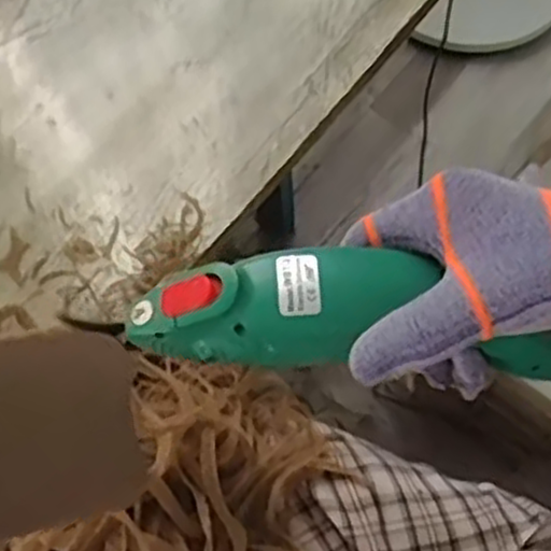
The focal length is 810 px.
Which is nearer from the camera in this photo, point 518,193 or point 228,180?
point 518,193

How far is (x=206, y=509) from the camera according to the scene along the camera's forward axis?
427 millimetres

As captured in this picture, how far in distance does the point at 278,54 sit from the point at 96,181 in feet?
0.537

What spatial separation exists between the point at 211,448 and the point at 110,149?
23.8 cm

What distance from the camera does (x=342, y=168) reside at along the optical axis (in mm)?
1214

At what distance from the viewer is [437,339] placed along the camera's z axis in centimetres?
28.7

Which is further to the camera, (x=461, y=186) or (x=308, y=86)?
(x=308, y=86)

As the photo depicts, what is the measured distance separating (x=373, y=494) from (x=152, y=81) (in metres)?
0.330

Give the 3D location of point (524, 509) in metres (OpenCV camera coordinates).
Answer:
(0.158, 0.149, 0.492)

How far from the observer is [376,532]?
18.13 inches

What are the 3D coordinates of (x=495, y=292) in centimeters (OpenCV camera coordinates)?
(8.0, 0.6, 28.7)

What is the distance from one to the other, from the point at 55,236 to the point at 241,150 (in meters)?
0.135

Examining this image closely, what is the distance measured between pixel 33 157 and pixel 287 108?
0.576ft

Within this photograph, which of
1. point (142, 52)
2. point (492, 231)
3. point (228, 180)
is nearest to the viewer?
point (492, 231)

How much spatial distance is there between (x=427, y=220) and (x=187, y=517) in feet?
0.710

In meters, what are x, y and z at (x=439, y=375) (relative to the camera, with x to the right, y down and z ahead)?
(0.069, 0.042, 0.334)

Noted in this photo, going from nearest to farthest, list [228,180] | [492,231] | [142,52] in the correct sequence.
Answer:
[492,231], [228,180], [142,52]

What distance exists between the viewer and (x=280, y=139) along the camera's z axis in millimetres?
569

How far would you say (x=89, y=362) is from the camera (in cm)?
32.7

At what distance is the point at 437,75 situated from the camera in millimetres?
1269

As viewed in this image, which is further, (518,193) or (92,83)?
(92,83)

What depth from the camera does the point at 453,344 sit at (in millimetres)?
289

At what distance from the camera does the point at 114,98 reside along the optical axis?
59.4 cm
